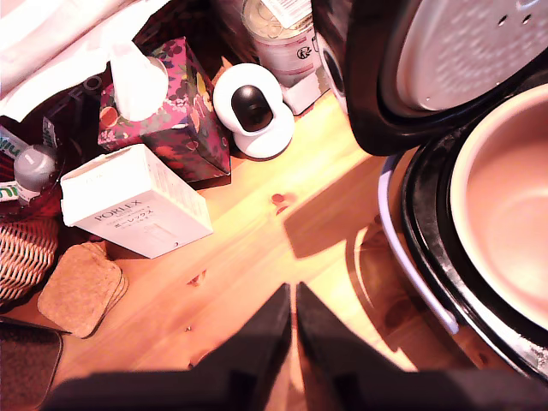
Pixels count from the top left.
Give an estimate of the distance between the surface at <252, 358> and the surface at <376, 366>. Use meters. That's roughly 0.026 meters.
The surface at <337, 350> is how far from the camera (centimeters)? Maybe 8.6 centimeters.
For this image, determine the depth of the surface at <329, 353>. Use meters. Somewhere near 0.085 meters.
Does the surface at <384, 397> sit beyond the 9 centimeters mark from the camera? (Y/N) N
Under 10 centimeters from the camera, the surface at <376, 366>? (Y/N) Y
